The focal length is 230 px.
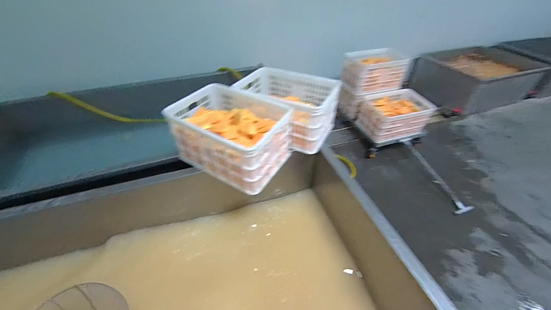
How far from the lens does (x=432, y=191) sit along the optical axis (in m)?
1.78

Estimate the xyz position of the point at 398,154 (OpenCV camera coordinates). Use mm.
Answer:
(1004, -8, 1899)

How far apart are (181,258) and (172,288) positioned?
0.13m

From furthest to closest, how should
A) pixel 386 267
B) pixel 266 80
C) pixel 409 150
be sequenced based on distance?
pixel 409 150 → pixel 266 80 → pixel 386 267

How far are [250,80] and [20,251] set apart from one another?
1.37 metres

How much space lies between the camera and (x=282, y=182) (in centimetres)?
148.9

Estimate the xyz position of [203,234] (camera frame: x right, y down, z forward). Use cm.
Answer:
(-38.6, 43.0, 125.4)

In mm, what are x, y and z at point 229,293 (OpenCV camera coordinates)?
(-210, 631, 1061)

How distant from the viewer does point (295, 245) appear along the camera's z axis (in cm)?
124.7

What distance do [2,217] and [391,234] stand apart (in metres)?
1.59

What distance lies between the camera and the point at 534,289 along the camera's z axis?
117.4 cm

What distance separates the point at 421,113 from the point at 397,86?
341 millimetres

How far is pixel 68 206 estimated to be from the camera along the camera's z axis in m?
1.03

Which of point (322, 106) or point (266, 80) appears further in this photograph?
point (266, 80)

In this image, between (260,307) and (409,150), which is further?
(409,150)

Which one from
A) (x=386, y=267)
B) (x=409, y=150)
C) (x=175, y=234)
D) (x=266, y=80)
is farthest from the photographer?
(x=409, y=150)

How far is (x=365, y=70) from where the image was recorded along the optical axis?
1926 mm

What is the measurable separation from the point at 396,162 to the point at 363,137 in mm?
353

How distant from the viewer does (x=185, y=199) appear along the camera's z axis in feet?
4.22

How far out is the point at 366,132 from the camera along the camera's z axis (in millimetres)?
1952

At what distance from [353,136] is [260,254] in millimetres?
1435

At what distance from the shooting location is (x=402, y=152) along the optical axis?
1.89 metres
